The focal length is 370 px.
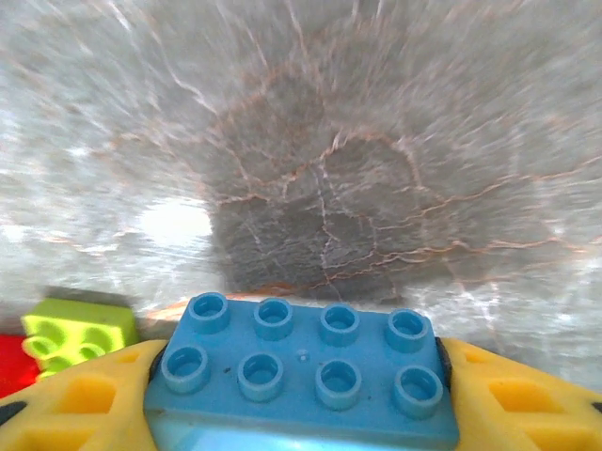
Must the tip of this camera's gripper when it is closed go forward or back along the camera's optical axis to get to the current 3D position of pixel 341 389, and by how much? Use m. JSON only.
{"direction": "back", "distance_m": 0.020}

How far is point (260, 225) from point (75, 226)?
5.7 centimetres

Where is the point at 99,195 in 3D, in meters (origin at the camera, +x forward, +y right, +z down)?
(0.105, -0.059, -0.008)

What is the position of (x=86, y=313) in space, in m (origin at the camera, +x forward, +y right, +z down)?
(0.119, -0.072, 0.030)

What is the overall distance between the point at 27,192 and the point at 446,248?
0.400 feet

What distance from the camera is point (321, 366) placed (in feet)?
0.238

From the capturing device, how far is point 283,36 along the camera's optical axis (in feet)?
0.270

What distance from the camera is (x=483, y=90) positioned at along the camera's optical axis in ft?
0.274

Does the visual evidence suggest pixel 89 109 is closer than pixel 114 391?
No

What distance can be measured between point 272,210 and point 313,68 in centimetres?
3.9

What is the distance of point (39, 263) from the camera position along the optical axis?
11.8cm

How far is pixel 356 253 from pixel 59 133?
87 mm

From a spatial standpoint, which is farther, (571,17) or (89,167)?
(89,167)

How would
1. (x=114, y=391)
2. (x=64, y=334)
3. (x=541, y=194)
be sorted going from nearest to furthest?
(x=114, y=391)
(x=541, y=194)
(x=64, y=334)

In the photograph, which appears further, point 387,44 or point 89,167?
point 89,167

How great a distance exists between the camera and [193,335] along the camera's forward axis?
0.274 ft

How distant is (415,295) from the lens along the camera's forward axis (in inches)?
4.38

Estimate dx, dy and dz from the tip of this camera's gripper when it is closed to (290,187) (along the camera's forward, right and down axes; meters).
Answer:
(0.005, -0.004, -0.045)

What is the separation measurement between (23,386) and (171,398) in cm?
9.8

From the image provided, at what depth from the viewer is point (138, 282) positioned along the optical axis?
0.118 metres

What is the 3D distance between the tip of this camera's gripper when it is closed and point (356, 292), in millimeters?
28

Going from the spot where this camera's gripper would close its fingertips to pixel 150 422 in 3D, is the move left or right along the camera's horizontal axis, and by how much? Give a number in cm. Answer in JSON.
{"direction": "left", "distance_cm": 2.4}

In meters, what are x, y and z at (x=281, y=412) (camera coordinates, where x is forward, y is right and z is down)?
(0.069, -0.004, 0.036)

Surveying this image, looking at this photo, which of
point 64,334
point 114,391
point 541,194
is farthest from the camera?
point 64,334

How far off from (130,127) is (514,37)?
3.66 inches

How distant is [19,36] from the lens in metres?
0.087

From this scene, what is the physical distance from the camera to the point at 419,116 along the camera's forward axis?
0.087 meters
